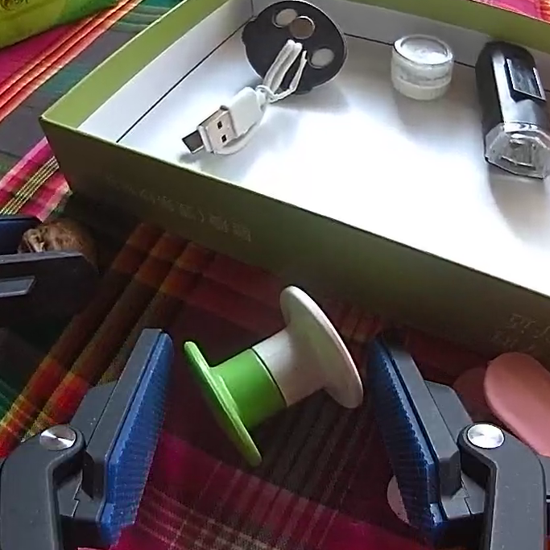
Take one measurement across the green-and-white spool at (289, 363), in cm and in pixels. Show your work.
Actual span ≈ 3.1 cm
Endpoints: (211, 408), (339, 336)
Apparent span = √((339 - 211)² + (408 - 336)²) = 147 px
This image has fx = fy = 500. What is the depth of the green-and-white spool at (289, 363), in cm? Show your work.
Depth = focal length · actual span / apparent span = 500 · 3.1 / 147 = 10.5 cm
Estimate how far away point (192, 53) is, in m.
0.219
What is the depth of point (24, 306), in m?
0.113
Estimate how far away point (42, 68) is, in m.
0.248
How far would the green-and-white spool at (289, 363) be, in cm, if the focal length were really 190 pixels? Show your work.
Depth = focal length · actual span / apparent span = 190 · 3.1 / 147 = 4.0 cm
